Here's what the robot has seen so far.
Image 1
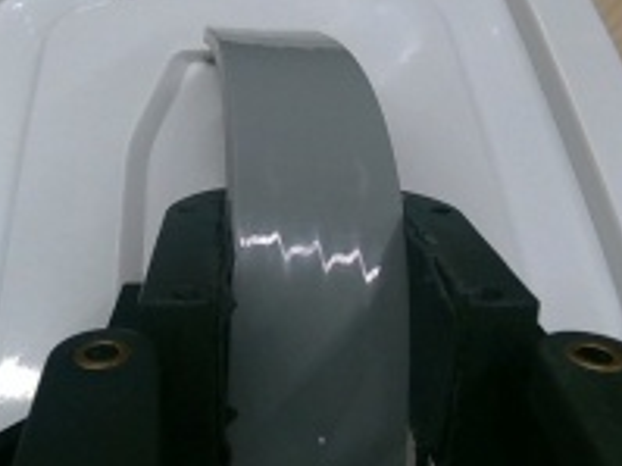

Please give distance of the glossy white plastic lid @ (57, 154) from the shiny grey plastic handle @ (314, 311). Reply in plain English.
Approximately 125 mm.
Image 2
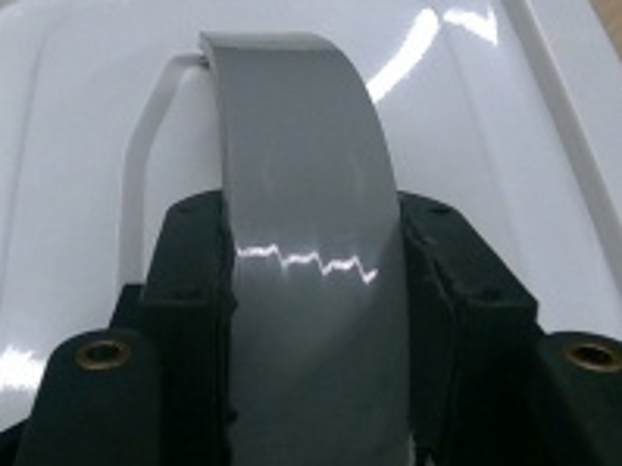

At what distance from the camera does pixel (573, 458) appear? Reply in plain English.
Close to 65 mm.
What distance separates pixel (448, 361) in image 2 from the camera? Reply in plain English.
I'd say 80 mm.
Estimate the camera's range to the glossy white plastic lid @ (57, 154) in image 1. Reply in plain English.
It's roughly 187 mm from the lens.
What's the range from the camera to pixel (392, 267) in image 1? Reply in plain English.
That's 95 mm.
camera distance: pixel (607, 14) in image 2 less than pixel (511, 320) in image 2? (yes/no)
no
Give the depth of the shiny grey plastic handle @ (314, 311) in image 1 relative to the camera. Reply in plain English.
90 mm.
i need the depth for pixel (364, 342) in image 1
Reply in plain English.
It's 91 mm away.
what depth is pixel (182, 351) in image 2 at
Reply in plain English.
Maybe 77 mm.
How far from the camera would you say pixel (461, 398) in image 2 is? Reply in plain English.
I'd estimate 81 mm.
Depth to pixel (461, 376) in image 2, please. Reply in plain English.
Roughly 80 mm.
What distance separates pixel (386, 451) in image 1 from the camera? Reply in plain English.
That's 91 mm.
